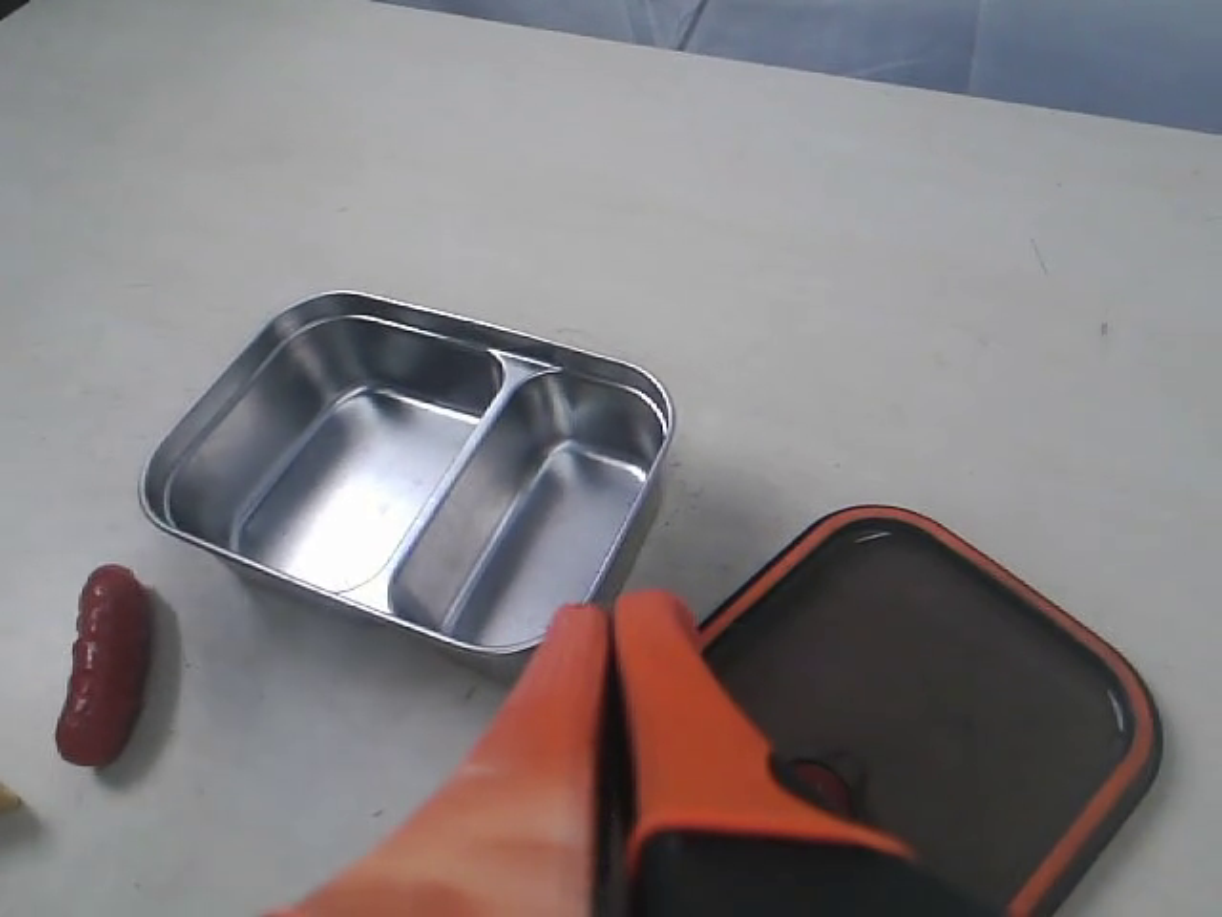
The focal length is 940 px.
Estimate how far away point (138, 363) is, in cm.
54.8
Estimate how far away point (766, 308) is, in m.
0.514
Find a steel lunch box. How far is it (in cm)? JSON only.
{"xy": [411, 469], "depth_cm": 47.2}
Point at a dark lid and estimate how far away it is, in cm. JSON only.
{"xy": [936, 698], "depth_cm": 36.8}
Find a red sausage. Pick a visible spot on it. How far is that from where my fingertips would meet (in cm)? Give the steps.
Where the fingertips would meet: at (621, 683), depth ≈ 12.0 cm
Red sausage: at (105, 661), depth ≈ 40.2 cm
Forward = object depth - fingertip depth = 40.2 - 12.0 = 28.2 cm
Right of the fingertips ≈ -21.4 cm
Down from the fingertips ≈ 6.9 cm
Straight-line distance = √(forward² + right² + down²) = √(28.2² + (-21.4)² + 6.9²) = 36.1 cm
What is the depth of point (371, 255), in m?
0.583
